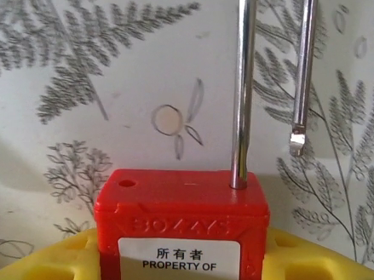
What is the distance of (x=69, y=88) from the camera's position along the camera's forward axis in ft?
0.272

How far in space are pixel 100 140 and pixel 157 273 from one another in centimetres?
3.6

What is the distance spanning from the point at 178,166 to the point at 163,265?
1.11 inches

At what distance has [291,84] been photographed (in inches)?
3.67

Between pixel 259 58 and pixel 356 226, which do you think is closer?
pixel 259 58

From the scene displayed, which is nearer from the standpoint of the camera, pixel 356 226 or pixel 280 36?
pixel 280 36

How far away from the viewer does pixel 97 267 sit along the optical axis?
0.241ft

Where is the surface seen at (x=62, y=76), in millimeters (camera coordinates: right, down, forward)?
(-31, -16, 82)

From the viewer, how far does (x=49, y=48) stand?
7.9cm

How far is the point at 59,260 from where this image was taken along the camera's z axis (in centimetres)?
7.4

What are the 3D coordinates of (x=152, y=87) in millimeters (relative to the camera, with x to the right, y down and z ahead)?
(-9, -14, 86)

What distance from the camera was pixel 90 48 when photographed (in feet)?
0.265

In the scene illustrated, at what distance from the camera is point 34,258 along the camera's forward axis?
7.5 centimetres

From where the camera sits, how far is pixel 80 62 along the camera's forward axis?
81mm

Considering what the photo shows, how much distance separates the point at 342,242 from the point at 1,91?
0.368 feet

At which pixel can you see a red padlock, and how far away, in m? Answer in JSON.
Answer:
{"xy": [180, 209], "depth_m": 0.071}

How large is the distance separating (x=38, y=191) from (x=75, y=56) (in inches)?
1.50

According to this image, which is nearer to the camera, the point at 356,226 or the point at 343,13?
the point at 343,13
